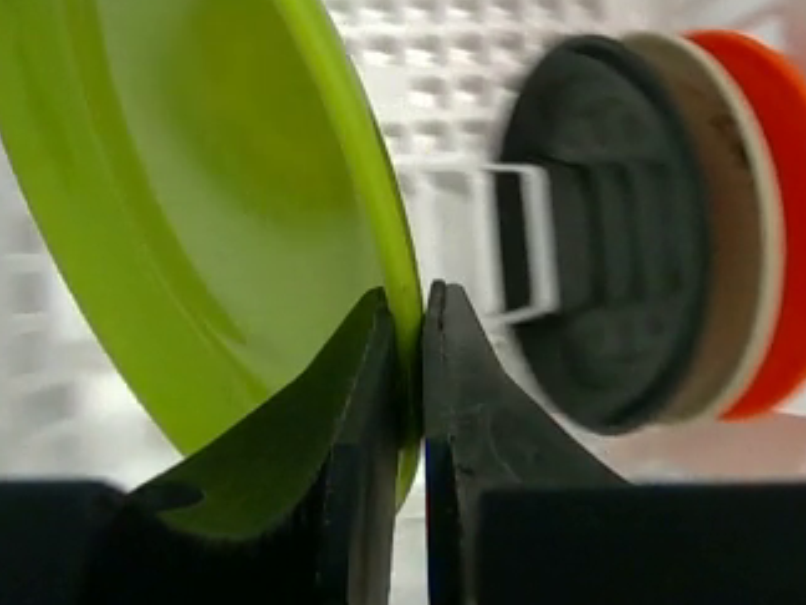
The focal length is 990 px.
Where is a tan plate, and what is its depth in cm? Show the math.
Pixel: (725, 232)
Edges: (696, 47), (730, 407)
Apparent span = √((730 - 696)² + (407 - 47)²) = 362 px
Actual span ≈ 12.4 cm
Depth = focal length × actual span / apparent span = 990 × 12.4 / 362 = 33.9 cm
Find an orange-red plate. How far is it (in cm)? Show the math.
Pixel: (802, 212)
Edges: (765, 47), (800, 386)
Apparent span = √((800 - 765)² + (386 - 47)²) = 341 px
Actual span ≈ 11.9 cm
Depth = focal length × actual span / apparent span = 990 × 11.9 / 341 = 34.5 cm
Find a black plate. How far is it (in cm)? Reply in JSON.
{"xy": [605, 225], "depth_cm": 36.9}
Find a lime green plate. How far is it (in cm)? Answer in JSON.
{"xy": [172, 125], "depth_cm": 20.7}
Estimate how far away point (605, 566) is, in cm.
3.2
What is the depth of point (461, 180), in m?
0.431
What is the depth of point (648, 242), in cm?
34.3
